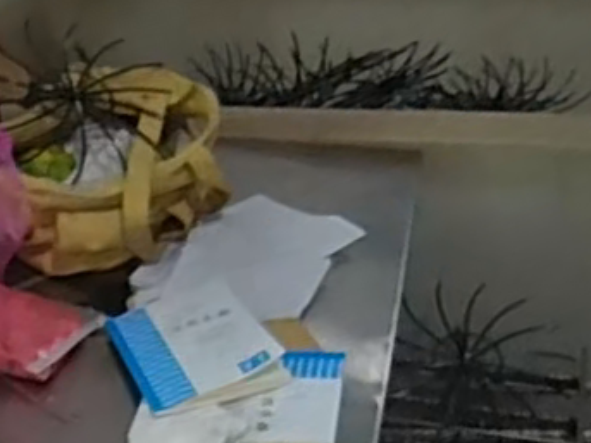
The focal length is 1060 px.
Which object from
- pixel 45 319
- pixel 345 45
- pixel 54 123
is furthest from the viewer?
pixel 345 45

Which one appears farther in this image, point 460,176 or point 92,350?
point 460,176

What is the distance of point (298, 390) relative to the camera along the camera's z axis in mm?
909

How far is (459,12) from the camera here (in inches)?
74.58

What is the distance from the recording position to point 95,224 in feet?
3.438

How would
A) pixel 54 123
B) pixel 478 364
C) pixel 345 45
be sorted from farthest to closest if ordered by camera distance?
pixel 345 45
pixel 478 364
pixel 54 123

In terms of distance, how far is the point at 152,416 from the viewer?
87.0 centimetres

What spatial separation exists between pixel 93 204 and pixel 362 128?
0.484 metres

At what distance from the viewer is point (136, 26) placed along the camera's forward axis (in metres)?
1.992

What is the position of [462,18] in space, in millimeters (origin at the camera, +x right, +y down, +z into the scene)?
(291, -355, 1895)

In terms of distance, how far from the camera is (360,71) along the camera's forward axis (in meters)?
1.848

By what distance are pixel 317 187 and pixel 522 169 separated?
255 mm

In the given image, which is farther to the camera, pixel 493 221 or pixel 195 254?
pixel 493 221

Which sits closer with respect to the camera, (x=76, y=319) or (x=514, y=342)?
(x=76, y=319)

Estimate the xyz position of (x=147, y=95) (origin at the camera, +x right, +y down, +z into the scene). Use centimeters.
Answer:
(-16.5, -14.0, 118.0)

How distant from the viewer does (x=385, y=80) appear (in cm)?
183.0

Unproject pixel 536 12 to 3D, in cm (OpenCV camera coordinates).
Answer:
(40.6, -35.2, 184.1)

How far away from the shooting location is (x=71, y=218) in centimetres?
104.6

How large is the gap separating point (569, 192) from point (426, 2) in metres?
0.680

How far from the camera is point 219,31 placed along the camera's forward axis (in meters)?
1.962

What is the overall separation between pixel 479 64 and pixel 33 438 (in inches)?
47.74

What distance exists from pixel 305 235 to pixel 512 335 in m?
0.394

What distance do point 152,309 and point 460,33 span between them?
108.0 cm
